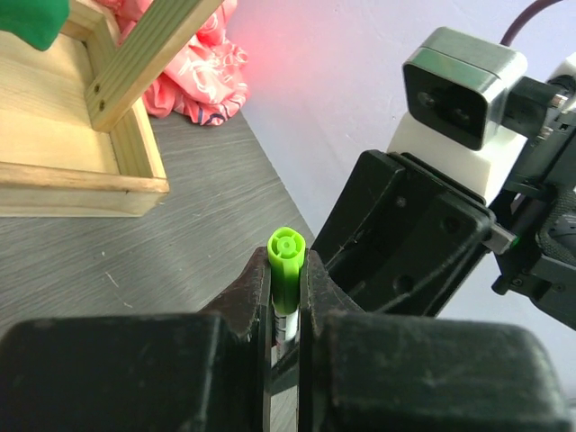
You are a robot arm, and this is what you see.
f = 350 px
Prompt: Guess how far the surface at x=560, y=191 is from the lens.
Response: 207 millimeters.

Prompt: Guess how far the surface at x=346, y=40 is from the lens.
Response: 584 millimeters.

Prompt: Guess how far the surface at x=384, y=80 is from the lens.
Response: 576 millimeters.

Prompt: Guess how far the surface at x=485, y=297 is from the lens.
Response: 608 millimeters.

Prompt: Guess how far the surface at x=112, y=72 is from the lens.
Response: 335 millimeters.

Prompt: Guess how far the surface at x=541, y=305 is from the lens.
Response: 222 millimeters.

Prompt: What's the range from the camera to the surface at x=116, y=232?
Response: 331 millimeters.

